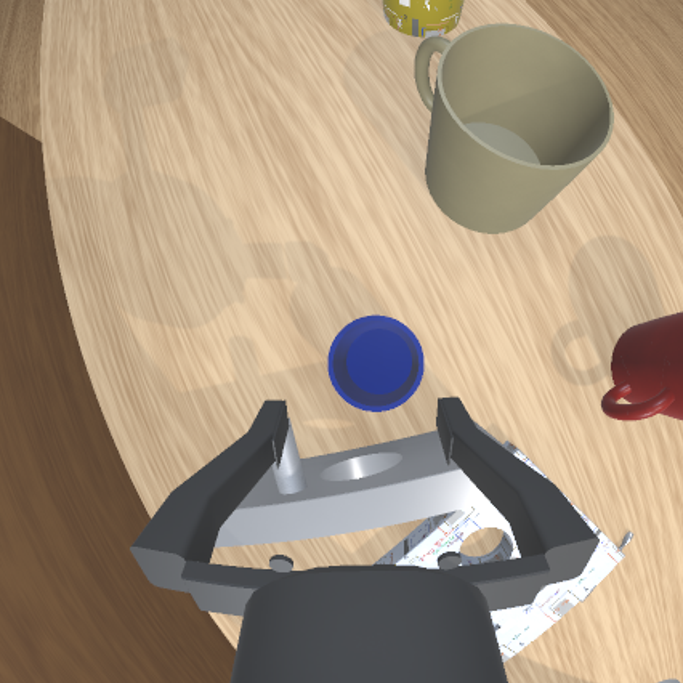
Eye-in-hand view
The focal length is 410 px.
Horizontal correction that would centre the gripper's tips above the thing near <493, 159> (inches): 7
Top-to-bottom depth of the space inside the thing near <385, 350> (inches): 2
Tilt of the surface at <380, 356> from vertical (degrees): 90
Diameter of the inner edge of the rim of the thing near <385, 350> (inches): 2
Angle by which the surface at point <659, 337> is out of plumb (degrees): 3
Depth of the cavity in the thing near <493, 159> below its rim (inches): 4
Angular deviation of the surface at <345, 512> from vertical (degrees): 90
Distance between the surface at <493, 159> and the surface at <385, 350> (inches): 6
